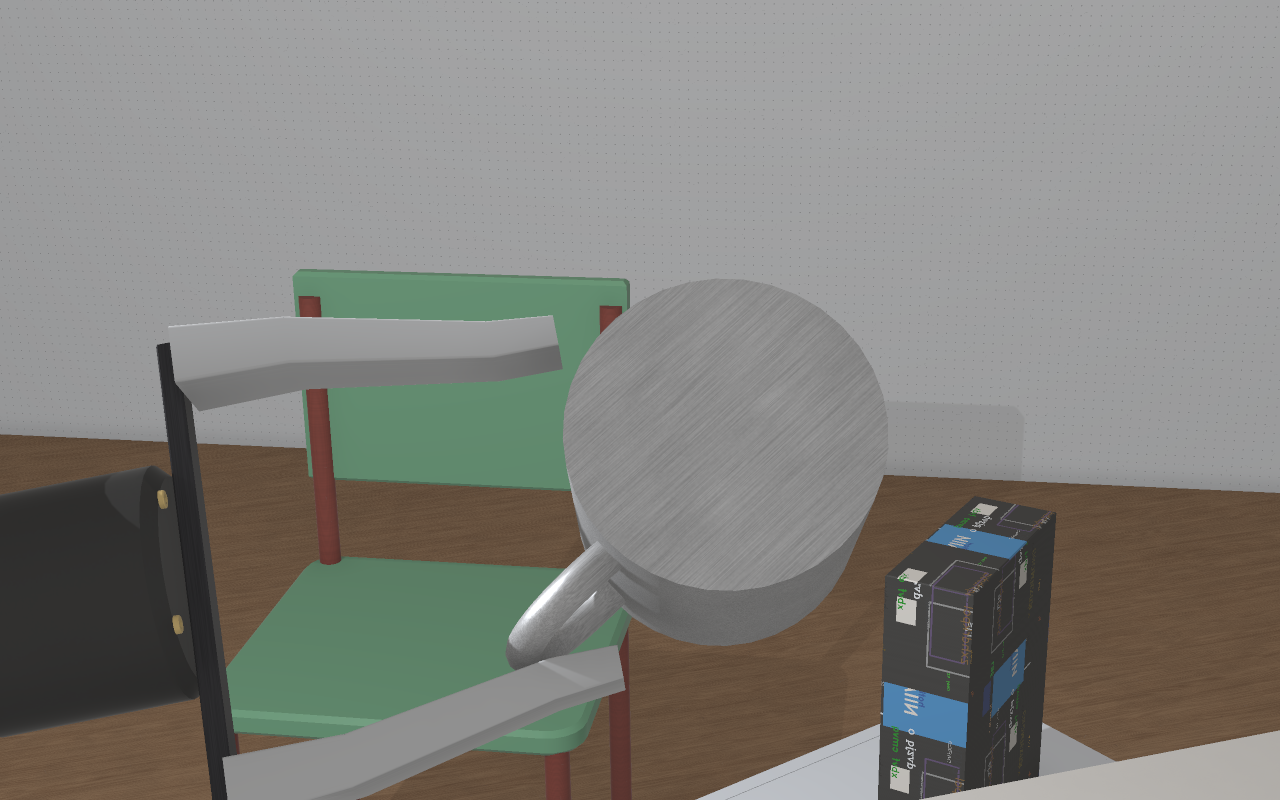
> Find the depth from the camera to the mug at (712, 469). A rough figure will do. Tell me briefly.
The camera is 0.5 metres from the mug at (712, 469).
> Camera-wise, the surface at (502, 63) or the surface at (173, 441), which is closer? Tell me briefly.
The surface at (173, 441), it seems.
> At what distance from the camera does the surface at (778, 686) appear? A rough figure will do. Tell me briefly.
The surface at (778, 686) sits about 3.0 metres away.
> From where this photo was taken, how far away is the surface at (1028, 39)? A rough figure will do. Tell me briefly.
Its depth is about 3.5 metres.
